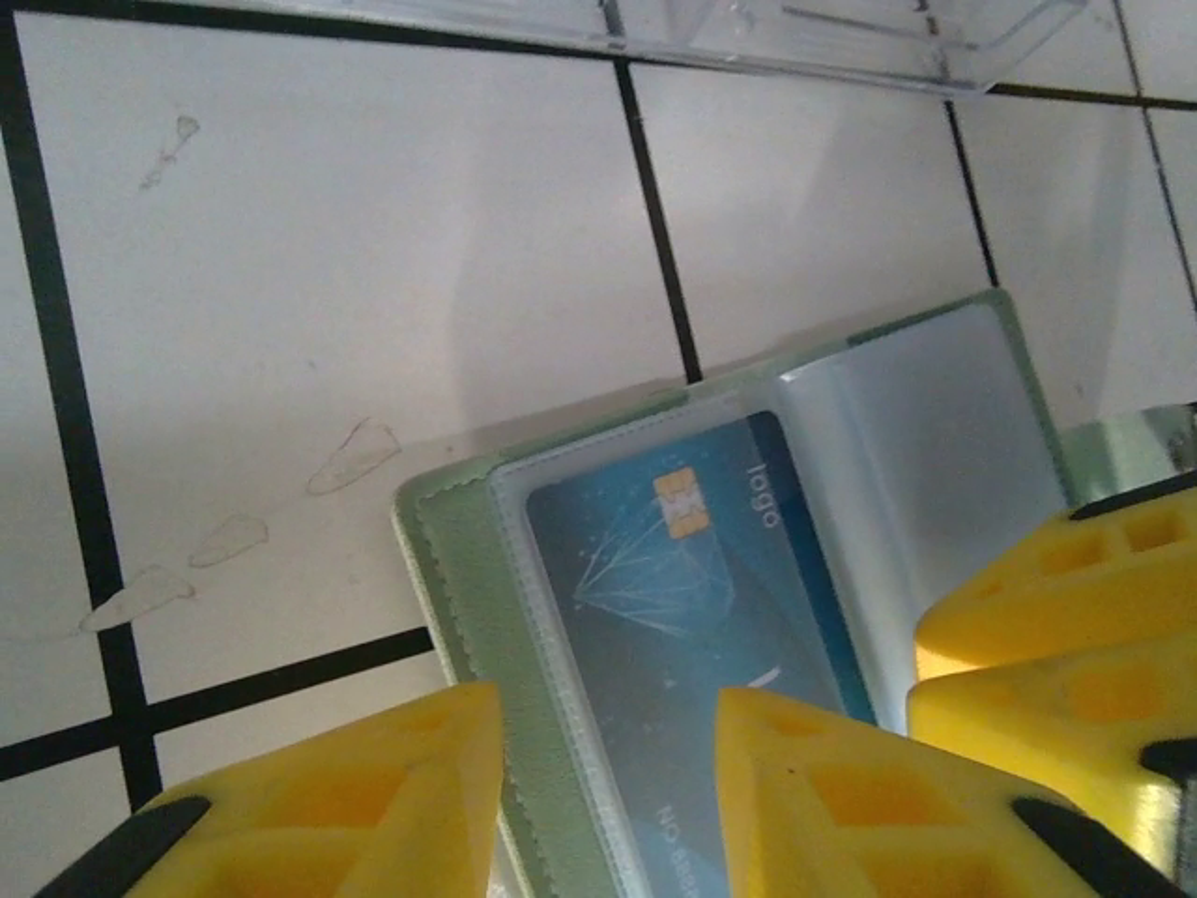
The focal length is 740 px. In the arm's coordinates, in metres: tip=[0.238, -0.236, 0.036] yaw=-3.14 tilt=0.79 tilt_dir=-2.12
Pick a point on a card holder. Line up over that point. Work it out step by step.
Card holder: at (442, 564)
Going straight down, the gripper lands at: (534, 699)
Error right in the image ~ -0.014 m
Error up in the image ~ 0.020 m
Image right, in the arm's axes = (cos(yaw), sin(yaw)) = (cos(-3.14), sin(-3.14)) = (-1.000, -0.002)
Image up, in the arm's axes = (-sin(yaw), cos(yaw)) = (0.002, -1.000)
Move = error right * image right + error up * image up = -0.014 * (-1.000, -0.002) + 0.020 * (0.002, -1.000) = (0.014, -0.020) m
Goal = tip + move = (0.238, -0.236) + (0.014, -0.020) = (0.252, -0.256) m
Distance to move = sqrt(0.014**2 + (-0.020)**2) = 0.024 m
Already lined up (within 0.02 m)? 0.024 >= 0.02, so no
